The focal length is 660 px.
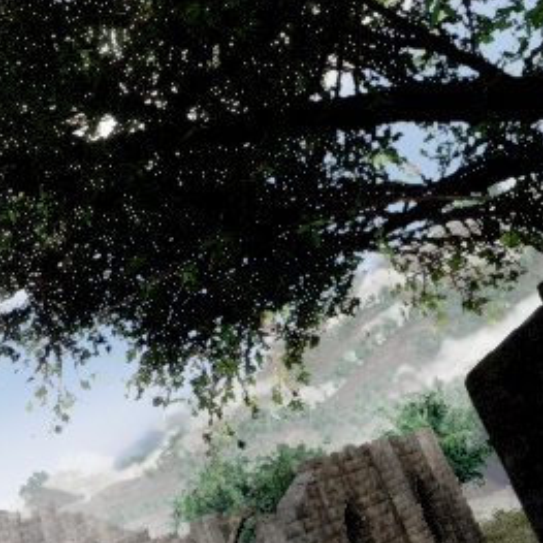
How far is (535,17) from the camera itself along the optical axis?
2.74 meters

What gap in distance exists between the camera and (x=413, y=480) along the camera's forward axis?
28.9 m

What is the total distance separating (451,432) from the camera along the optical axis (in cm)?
3636

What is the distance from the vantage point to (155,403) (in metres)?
5.19

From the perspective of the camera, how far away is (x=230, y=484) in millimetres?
49612

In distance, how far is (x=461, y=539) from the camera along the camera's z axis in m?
29.3

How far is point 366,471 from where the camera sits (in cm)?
2607

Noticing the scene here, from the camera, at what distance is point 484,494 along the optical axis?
7831 centimetres
